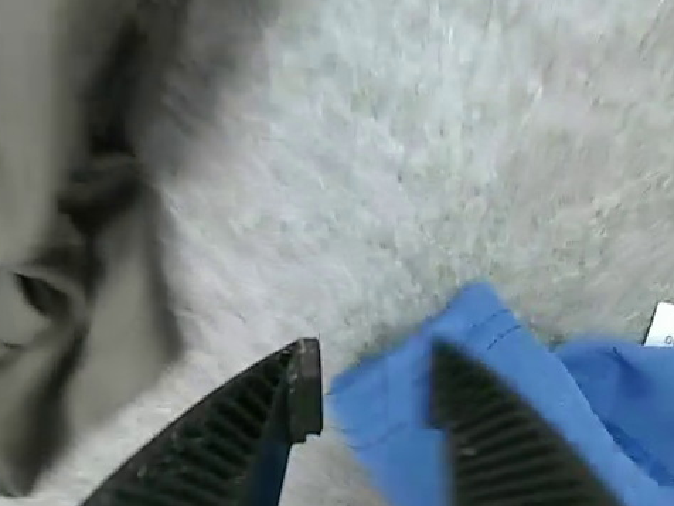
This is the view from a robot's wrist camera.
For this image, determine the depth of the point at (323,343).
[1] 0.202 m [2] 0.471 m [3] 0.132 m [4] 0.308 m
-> 1
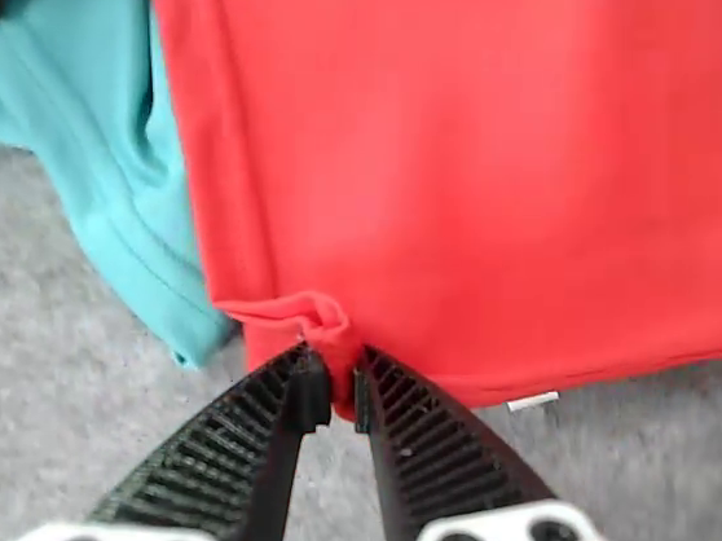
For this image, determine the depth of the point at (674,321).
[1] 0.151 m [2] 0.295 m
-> 1
